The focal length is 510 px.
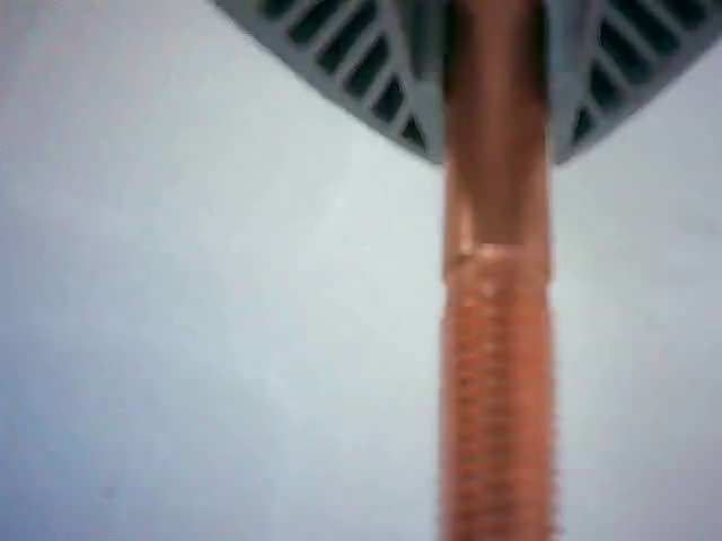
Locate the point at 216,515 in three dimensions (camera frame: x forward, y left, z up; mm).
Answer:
(222, 57, -108)

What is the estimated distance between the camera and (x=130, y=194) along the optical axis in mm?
161

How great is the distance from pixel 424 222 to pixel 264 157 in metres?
0.053

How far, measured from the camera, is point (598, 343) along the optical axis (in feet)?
0.589

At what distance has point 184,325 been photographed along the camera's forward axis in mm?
181

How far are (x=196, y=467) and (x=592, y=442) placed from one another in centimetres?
15.7

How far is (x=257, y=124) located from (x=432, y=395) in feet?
0.375

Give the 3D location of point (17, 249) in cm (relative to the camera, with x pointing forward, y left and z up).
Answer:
(16.9, 10.9, 0.5)

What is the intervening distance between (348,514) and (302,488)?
24 millimetres

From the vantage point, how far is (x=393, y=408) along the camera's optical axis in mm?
194

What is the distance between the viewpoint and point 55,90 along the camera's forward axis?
5.82 inches

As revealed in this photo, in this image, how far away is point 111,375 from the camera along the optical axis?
192 millimetres

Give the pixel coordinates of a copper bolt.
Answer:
(495,338)

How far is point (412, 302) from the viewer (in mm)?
175

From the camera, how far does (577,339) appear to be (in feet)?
0.587
